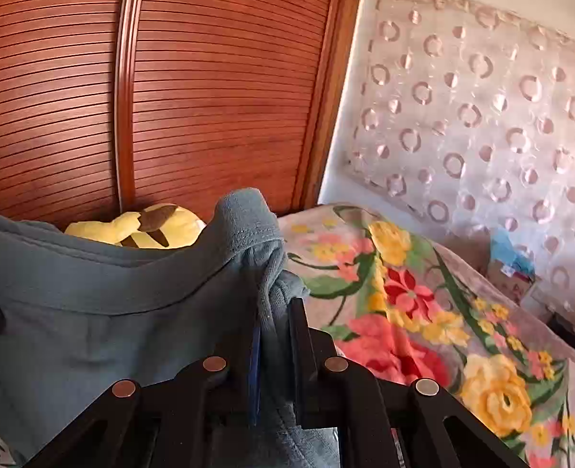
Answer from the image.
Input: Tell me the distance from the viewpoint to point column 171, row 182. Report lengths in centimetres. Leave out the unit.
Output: 80.7
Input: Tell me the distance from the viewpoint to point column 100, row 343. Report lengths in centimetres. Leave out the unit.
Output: 14.6
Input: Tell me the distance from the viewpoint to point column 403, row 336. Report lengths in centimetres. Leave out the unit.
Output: 71.4
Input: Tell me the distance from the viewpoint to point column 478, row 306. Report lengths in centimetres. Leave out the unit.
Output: 85.8
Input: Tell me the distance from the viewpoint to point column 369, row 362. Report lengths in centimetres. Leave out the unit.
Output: 62.4
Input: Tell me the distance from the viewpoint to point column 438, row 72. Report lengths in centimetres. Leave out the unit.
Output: 140.8
